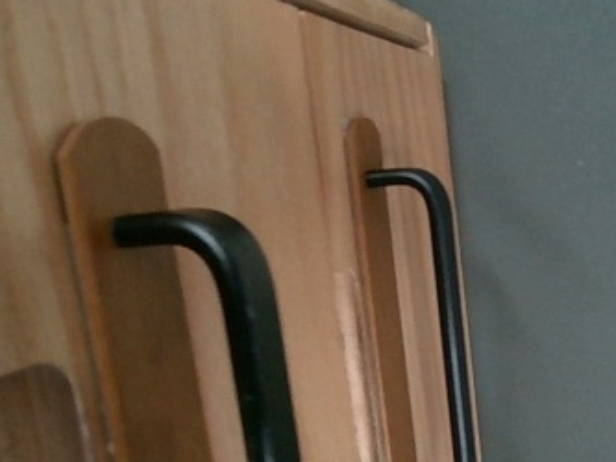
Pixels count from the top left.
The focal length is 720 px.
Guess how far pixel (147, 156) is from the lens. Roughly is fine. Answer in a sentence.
From the lens, pixel (147, 156) is about 178 mm away.
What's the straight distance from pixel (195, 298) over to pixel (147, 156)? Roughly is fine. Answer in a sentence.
The distance of pixel (195, 298) from pixel (147, 156) is about 37 mm.
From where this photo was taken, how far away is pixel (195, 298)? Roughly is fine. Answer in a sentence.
The distance between the lens and pixel (195, 298) is 186 mm.
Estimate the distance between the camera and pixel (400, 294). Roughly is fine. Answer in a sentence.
Measured from the camera, pixel (400, 294) is 321 mm away.
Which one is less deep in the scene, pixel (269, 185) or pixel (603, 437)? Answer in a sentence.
Between pixel (269, 185) and pixel (603, 437), the one closer to the camera is pixel (269, 185).
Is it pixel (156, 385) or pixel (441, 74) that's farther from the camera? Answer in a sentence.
For pixel (156, 385) versus pixel (441, 74), the deeper object is pixel (441, 74).
